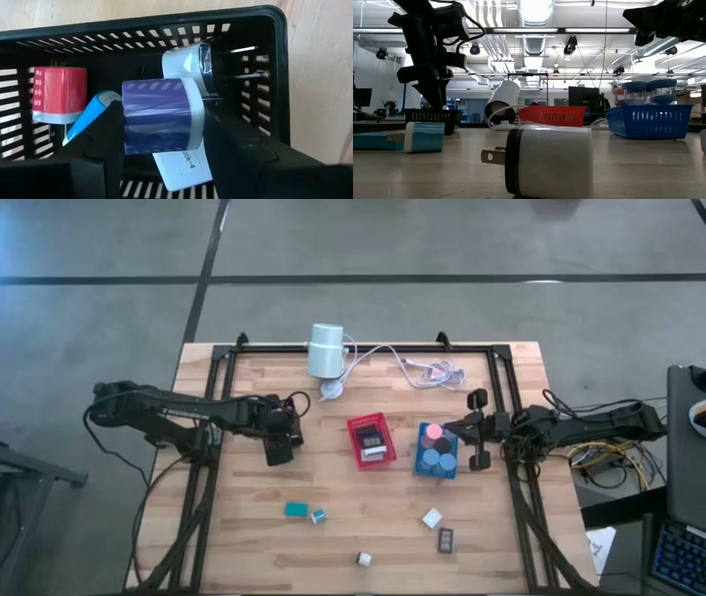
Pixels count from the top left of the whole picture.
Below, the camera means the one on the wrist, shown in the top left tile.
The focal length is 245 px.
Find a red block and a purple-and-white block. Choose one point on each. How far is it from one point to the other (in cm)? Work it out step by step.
Red block: pixel (59, 93), depth ~ 14.1 cm
Purple-and-white block: pixel (162, 117), depth ~ 9.0 cm
Offset across the image ~ 5.7 cm
Depth offset = 14.1 - 9.0 = 5.1 cm
Straight-line distance = sqrt(offset across the image**2 + depth offset**2) = sqrt(5.7**2 + 5.1**2) = 7.6 cm
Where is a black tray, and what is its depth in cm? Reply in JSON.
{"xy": [129, 30], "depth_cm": 11.1}
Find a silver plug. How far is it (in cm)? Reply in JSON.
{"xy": [194, 63], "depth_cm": 11.7}
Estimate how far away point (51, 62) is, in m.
0.171
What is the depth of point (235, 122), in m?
0.085
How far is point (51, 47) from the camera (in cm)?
14.0
